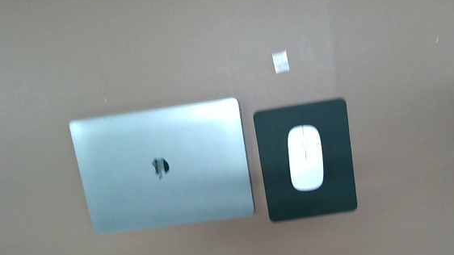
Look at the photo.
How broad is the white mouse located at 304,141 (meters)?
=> approx. 0.060 m
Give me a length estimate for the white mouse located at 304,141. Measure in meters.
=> approx. 0.117 m
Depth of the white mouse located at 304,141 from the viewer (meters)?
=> approx. 0.550 m
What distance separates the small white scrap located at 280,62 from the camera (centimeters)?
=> approx. 53.0 cm
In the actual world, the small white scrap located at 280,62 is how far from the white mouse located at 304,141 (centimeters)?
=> approx. 14.1 cm
